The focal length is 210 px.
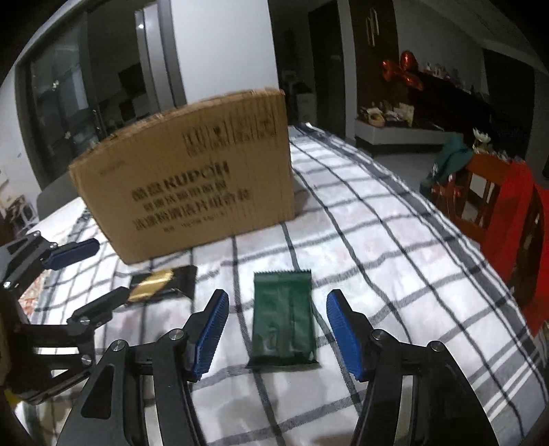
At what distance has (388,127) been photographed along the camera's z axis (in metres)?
1.805

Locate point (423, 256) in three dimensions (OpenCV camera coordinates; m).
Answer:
(0.159, 0.022, 0.191)

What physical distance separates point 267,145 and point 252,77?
4.143ft

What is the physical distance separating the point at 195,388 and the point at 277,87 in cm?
147.6

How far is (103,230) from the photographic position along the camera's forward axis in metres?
0.183

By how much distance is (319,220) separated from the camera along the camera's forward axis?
253 millimetres

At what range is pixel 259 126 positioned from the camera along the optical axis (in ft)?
0.554

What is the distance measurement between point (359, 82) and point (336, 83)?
0.532 meters

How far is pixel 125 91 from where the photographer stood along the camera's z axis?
217.6 centimetres

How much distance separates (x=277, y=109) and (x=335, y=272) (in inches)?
6.31

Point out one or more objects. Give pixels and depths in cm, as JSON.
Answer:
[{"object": "brown cardboard box", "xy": [191, 179], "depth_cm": 18.4}, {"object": "checked tablecloth", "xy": [377, 256], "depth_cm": 20.2}, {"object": "black-and-gold snack packet", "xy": [161, 281], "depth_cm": 19.3}, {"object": "green snack packet", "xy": [283, 318], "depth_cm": 15.8}, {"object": "low white cabinet", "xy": [394, 134], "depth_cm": 187.4}]

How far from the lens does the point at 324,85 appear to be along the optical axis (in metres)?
2.533

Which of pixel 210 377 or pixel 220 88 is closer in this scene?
pixel 210 377

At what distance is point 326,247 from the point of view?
219 mm

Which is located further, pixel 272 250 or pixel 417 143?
pixel 417 143

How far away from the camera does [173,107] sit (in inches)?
43.39

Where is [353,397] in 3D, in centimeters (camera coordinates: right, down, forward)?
(5.3, 11.3, 11.0)

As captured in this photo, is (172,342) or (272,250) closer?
(172,342)
